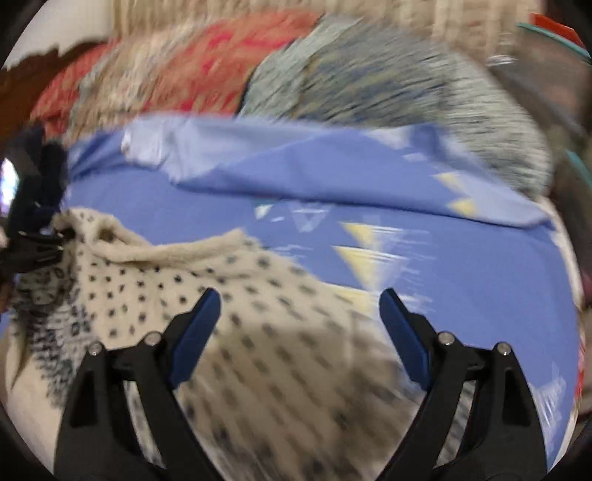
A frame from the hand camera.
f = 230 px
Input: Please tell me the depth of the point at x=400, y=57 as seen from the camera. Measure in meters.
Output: The point at x=400, y=57 lies at roughly 0.287 meters from the camera.
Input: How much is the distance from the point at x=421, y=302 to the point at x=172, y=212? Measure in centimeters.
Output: The actual distance between the point at x=421, y=302 and the point at x=172, y=212 is close to 31.0 centimeters.
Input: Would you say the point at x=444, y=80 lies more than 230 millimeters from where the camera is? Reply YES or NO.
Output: YES
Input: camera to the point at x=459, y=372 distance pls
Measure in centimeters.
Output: Seen from the camera, the point at x=459, y=372 lies at a depth of 5.2 centimeters.
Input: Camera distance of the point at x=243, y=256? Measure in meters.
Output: The point at x=243, y=256 appears at a camera distance of 0.215 meters.
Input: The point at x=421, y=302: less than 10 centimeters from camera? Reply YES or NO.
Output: NO
